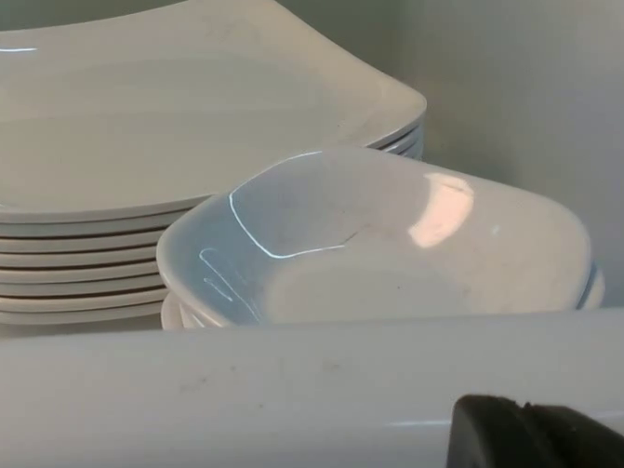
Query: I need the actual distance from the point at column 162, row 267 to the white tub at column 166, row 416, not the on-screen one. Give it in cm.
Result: 12.2 cm
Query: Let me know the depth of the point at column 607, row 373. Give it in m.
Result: 0.145 m
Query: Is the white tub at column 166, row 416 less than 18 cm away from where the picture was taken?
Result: yes
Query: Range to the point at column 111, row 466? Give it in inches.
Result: 5.0 in
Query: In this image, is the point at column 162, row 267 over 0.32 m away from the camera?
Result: no
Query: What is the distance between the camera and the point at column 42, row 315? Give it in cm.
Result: 32.8 cm
